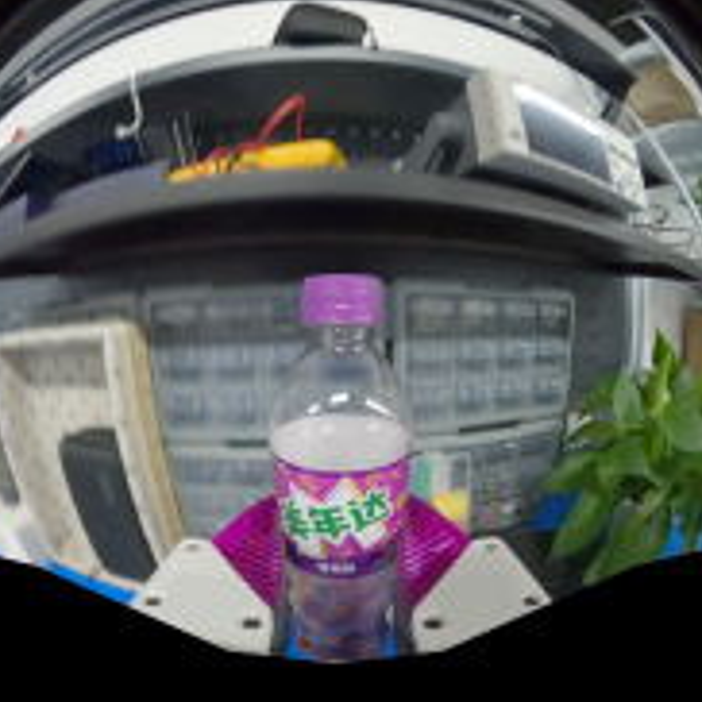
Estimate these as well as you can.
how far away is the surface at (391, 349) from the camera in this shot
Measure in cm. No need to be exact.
38cm.

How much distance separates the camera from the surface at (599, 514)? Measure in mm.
258mm.

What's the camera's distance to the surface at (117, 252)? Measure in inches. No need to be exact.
16in.

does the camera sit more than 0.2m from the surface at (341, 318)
No.

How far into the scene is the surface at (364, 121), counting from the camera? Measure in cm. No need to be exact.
47cm.

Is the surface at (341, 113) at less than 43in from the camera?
Yes.

